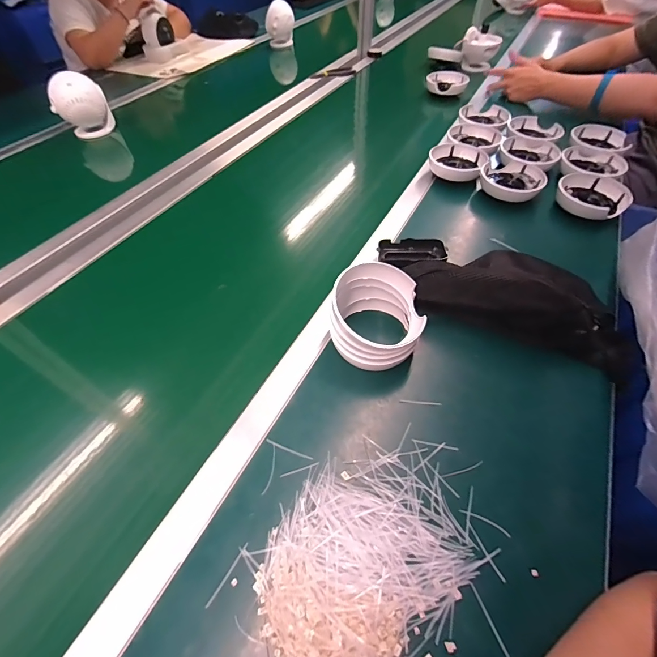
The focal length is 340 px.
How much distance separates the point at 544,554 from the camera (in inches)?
13.00

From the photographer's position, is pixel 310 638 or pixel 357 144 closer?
pixel 310 638

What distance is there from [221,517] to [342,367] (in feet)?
0.698

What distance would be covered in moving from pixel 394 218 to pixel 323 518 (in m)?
0.522

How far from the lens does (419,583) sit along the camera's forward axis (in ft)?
1.016

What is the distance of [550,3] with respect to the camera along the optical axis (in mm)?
1720

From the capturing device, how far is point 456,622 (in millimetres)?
298

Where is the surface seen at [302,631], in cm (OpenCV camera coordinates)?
(-2.2, 25.3, 29.0)

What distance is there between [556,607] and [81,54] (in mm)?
1921

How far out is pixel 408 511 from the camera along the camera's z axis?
34.5 centimetres

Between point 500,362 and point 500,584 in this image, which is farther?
point 500,362

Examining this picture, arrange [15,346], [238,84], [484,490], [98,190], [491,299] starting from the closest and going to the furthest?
1. [484,490]
2. [491,299]
3. [15,346]
4. [98,190]
5. [238,84]

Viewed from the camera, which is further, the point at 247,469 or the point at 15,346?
the point at 15,346

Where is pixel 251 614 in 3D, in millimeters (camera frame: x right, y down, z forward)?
(-66, 248, 299)

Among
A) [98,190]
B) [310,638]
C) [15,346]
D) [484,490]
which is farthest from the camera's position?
[98,190]

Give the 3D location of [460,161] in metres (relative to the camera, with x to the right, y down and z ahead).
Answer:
(0.287, -0.364, 0.728)

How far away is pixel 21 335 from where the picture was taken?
0.587 m

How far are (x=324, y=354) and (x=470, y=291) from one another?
0.215 metres

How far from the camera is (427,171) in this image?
0.726m

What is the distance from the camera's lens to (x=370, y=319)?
49.1 centimetres

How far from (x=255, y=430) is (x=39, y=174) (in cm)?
94.0

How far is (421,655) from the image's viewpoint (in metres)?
0.286

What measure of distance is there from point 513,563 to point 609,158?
31.74 inches
